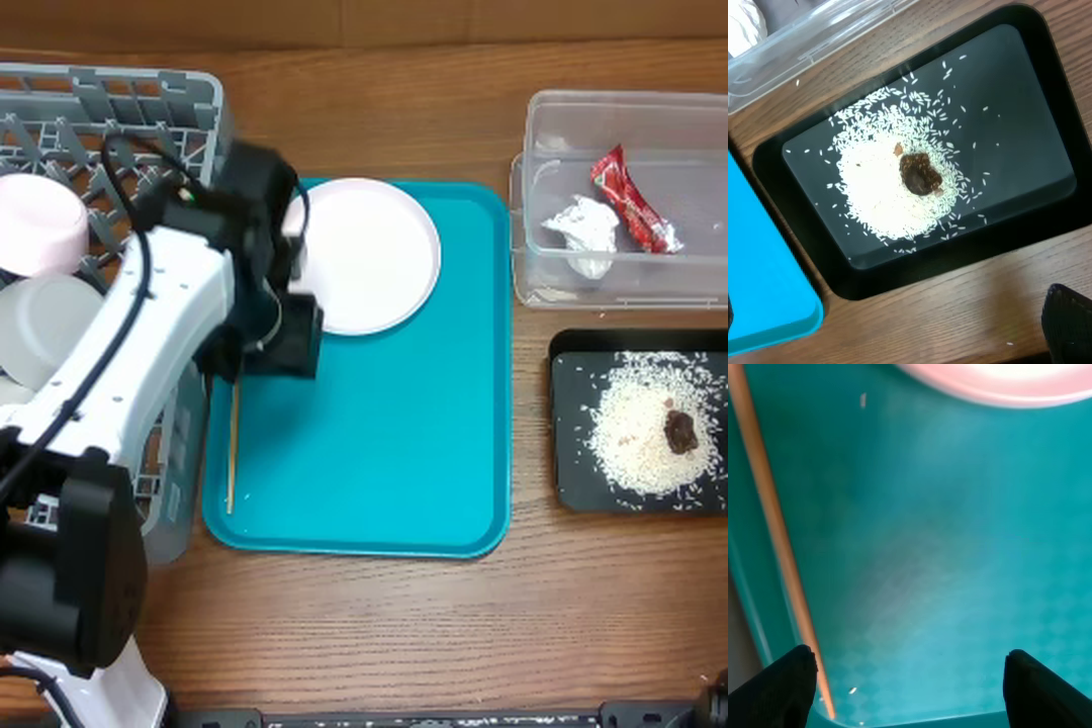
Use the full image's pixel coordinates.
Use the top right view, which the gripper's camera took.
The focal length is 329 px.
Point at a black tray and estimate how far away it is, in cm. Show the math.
Pixel: (1039, 111)
Endpoints: (783, 215), (1075, 104)
Span in the image = √((1075 - 783)² + (215 - 104)²) = 312 px
True span ≈ 28.5 cm
Distance = focal length × true span / span in the image = 329 × 28.5 / 312 = 30.1 cm
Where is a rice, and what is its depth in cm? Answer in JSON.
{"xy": [888, 192], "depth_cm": 33.2}
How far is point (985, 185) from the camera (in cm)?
31.3
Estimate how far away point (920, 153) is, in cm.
31.1
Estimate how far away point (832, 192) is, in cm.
34.4
